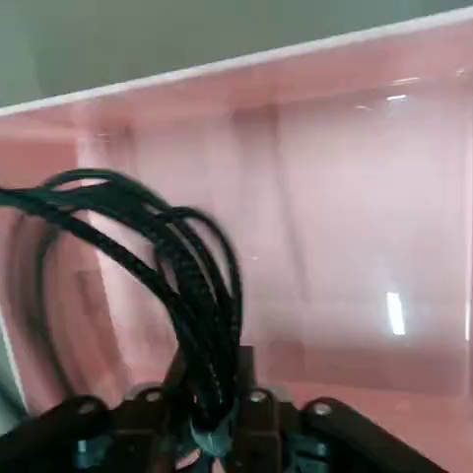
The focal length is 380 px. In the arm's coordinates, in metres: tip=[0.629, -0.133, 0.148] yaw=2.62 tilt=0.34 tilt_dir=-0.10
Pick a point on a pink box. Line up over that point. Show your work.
Pink box: at (370, 165)
Spot straight below the gripper: (217, 365)
Offset right in the image ≈ 0.053 m
Offset up in the image ≈ 0.072 m
Image right, in the arm's axes = (cos(yaw), sin(yaw)) = (cos(2.62), sin(2.62)) = (-0.867, 0.498)
Image up, in the arm's axes = (-sin(yaw), cos(yaw)) = (-0.498, -0.867)
Move = offset right · image right + offset up · image up = 0.053 · (-0.867, 0.498) + 0.072 · (-0.498, -0.867) = (-0.082, -0.036) m
Goal = tip + move = (0.629, -0.133) + (-0.082, -0.036) = (0.547, -0.169) m
Length of the move = √((-0.082)² + (-0.036)²) = 0.090 m
Lined up to begin with (within 0.02 m)? 0.090 ≥ 0.02, so no
